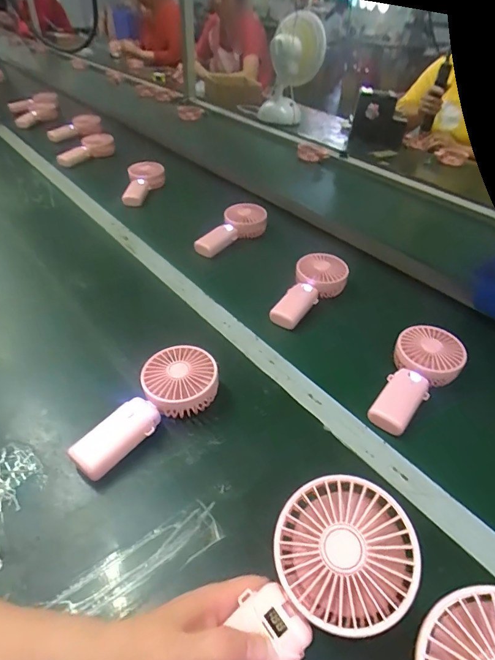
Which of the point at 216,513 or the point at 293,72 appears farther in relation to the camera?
the point at 293,72

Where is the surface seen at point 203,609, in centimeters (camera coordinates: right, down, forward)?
(-2.9, 18.1, 25.1)

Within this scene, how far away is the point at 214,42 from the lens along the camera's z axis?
75.46 inches

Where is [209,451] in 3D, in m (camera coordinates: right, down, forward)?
(-0.041, 0.133, 0.429)

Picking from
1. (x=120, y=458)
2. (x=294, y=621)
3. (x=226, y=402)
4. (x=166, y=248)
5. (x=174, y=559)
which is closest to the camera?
(x=294, y=621)

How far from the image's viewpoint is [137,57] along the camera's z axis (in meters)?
1.900

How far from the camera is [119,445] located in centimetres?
40.0

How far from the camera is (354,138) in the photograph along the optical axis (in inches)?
55.88

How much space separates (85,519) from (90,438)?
7.7 centimetres

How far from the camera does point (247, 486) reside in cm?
40.3

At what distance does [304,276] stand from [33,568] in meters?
0.524

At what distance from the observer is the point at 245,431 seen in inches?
17.64

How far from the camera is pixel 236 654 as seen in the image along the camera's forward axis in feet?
0.708

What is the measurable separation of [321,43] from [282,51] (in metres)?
0.149

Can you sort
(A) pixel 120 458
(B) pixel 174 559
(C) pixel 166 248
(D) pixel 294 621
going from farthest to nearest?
(C) pixel 166 248 > (A) pixel 120 458 > (B) pixel 174 559 > (D) pixel 294 621

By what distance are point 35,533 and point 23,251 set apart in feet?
2.610

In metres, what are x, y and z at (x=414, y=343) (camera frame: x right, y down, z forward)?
(0.227, 0.019, 0.535)

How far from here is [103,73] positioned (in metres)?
1.987

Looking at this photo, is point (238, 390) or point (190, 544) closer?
point (190, 544)

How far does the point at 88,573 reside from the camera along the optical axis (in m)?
0.335

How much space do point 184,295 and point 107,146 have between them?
699 millimetres

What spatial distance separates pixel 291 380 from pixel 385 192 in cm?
94.8

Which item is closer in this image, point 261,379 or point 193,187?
point 261,379
